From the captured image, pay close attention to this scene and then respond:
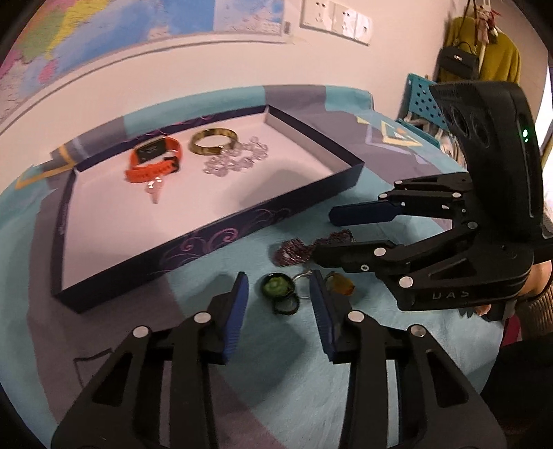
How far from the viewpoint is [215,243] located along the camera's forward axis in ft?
0.479

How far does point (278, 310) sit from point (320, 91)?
0.470 meters

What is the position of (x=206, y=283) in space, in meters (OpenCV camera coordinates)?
(-0.049, 0.041, 0.134)

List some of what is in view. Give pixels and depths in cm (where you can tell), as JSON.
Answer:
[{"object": "black ring", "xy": [287, 306]}, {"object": "silver ring", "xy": [304, 274]}, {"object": "green-stone ring", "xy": [276, 287]}, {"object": "blue chair", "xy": [425, 104], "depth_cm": 59.2}, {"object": "amber charm", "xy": [340, 284], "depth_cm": 13.5}]

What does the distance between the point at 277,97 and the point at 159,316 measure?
0.406 meters

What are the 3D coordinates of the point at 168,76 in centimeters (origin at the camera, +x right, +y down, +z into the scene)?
(-17.1, -23.0, 24.2)

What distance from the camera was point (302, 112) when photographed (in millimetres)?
416

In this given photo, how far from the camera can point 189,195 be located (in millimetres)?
186

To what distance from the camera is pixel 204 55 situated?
0.249 m

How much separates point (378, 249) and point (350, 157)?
13.5cm

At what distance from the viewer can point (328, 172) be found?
234mm

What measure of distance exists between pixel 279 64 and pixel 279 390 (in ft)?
1.557

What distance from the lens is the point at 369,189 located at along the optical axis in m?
0.222

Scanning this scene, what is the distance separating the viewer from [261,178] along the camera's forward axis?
0.698ft

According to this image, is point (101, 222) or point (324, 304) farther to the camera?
point (101, 222)

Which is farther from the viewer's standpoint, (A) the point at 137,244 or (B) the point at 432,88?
(A) the point at 137,244

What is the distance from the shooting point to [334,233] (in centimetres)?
17.4

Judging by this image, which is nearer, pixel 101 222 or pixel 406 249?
pixel 406 249
